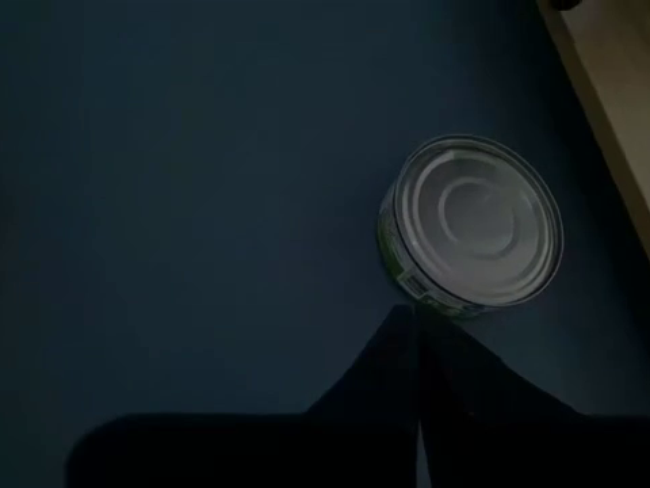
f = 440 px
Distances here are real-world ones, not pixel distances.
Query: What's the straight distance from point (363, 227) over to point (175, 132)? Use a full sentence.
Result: From point (363, 227) to point (175, 132) it is 10.0 cm.
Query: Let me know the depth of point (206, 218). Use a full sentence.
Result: From the viewpoint of this photo, point (206, 218) is 20.4 cm away.
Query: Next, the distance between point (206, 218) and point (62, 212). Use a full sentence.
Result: As the crow flies, point (206, 218) to point (62, 212) is 5.6 cm.
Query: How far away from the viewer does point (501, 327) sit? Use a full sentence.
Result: Looking through the camera, point (501, 327) is about 21.2 cm away.
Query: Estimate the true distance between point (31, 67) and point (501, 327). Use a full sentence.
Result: The direct distance between point (31, 67) and point (501, 327) works out to 25.2 cm.
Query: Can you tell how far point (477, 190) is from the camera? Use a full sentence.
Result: Point (477, 190) lies at roughly 20.3 cm from the camera.
